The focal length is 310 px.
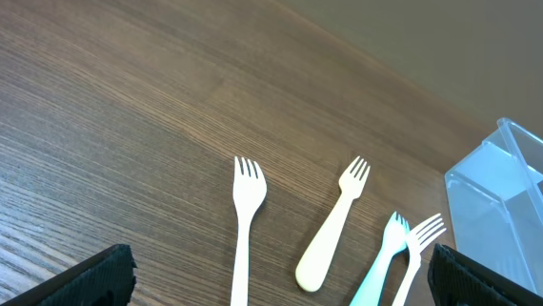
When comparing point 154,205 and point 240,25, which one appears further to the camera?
point 240,25

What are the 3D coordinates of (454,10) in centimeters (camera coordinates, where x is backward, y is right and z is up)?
(-46.7, 28.7, 22.2)

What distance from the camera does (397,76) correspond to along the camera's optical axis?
0.55 m

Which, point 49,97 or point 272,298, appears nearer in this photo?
point 272,298

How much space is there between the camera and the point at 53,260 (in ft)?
0.58

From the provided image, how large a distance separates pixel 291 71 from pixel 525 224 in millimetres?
297

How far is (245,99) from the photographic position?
13.15 inches

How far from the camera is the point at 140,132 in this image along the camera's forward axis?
0.25 m

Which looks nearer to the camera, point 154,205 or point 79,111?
point 154,205

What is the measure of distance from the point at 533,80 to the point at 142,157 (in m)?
0.62

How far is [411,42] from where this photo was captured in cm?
52.0

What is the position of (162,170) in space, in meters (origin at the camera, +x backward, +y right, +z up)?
(-0.240, -0.083, -0.013)

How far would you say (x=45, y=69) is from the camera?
0.25 m

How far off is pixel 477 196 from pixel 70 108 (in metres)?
0.40

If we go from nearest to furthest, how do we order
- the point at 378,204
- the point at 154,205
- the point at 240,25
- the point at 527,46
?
the point at 154,205 < the point at 378,204 < the point at 240,25 < the point at 527,46

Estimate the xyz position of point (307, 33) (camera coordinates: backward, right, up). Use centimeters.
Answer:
(-50.6, 5.9, 19.7)

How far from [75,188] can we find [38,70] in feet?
0.38

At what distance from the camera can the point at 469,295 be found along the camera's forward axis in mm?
74

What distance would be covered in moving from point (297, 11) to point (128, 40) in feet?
1.05

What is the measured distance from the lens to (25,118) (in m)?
0.22

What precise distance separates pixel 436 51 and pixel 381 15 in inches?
4.60

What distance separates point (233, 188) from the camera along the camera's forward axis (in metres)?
0.24

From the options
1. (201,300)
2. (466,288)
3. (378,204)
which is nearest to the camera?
(466,288)
